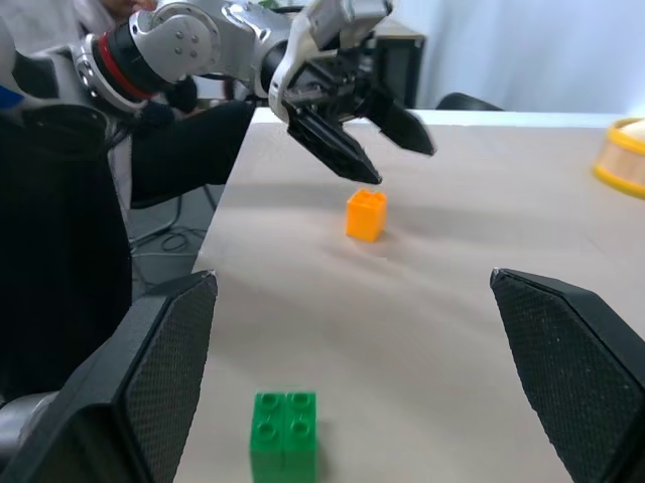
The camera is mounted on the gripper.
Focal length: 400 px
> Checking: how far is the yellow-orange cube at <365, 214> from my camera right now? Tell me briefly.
The depth at the yellow-orange cube at <365, 214> is 0.357 metres.
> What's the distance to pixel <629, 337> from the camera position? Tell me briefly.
The range from the camera to pixel <629, 337> is 0.065 metres.
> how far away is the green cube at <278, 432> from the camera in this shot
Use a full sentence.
The estimated depth of the green cube at <278, 432> from the camera is 0.173 metres.
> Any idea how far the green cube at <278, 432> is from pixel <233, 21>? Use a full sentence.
The green cube at <278, 432> and pixel <233, 21> sit about 0.286 metres from each other.
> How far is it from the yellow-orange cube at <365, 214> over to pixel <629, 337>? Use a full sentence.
Taking depth into account, the yellow-orange cube at <365, 214> and pixel <629, 337> are 0.295 metres apart.
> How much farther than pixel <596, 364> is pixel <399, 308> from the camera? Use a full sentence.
Subtracting the depth of pixel <596, 364> from that of pixel <399, 308> gives 0.230 metres.
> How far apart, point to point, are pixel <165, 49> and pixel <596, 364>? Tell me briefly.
The distance separating pixel <165, 49> and pixel <596, 364> is roughly 0.336 metres.
